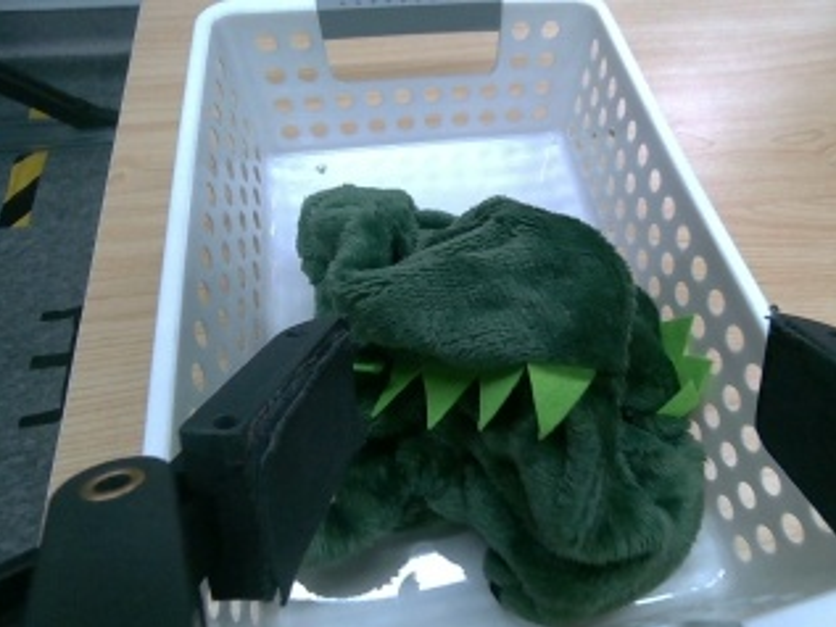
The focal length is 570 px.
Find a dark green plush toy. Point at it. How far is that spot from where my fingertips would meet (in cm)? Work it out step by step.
Where the fingertips would meet: at (547, 354), depth ≈ 11.4 cm
Dark green plush toy: at (528, 393), depth ≈ 14.4 cm
Forward = object depth - fingertip depth = 14.4 - 11.4 = 3.0 cm
Right of the fingertips ≈ -0.2 cm
Down from the fingertips ≈ 1.2 cm
Straight-line distance = √(forward² + right² + down²) = √(3.0² + (-0.2)² + 1.2²) = 3.2 cm
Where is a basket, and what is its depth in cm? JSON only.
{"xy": [539, 130], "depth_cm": 30.6}
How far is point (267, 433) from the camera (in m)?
0.07
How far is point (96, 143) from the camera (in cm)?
109.1
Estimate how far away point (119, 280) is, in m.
0.25
